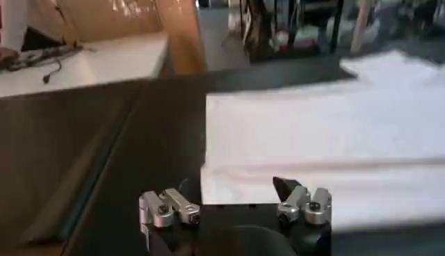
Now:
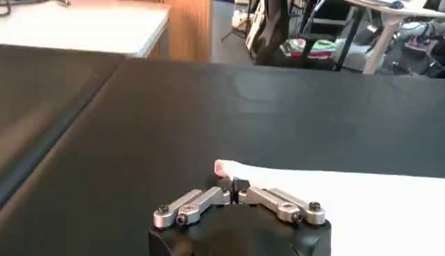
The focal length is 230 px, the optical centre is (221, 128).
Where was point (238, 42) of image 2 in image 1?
[236, 44]
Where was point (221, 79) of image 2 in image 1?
[207, 85]
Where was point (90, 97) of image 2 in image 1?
[130, 112]
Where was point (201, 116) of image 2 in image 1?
[196, 109]
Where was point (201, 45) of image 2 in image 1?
[198, 59]
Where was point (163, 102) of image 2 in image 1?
[172, 106]
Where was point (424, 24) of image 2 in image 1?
out of view
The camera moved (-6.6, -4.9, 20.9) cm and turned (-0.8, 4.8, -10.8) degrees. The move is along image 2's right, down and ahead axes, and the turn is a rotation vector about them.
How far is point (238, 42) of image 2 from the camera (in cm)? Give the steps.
In image 1: (236, 44)
Lens distortion: small
With the camera's turn undone = (236, 44) rotated by (0.8, -4.8, 10.8) degrees = (233, 43)
Shift in x = 233 - 238 = -5 px, too small to triangulate
Estimated depth ≈ 331.6 cm
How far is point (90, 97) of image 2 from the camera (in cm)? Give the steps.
In image 1: (130, 112)
Lens distortion: small
With the camera's turn undone = (130, 112) rotated by (0.8, -4.8, 10.8) degrees = (112, 89)
Shift in x = 112 - 90 = 22 px
Pixels from centre = 112 - 221 = -109 px
Depth = (focal length × move right - pixels from centre × move ahead) / shift = (230 × (-6.6) - (-109) × 20.9) / 22 = (-1518 - (-2278.1)) / 22 = 760.1 / 22 = 34.6 cm
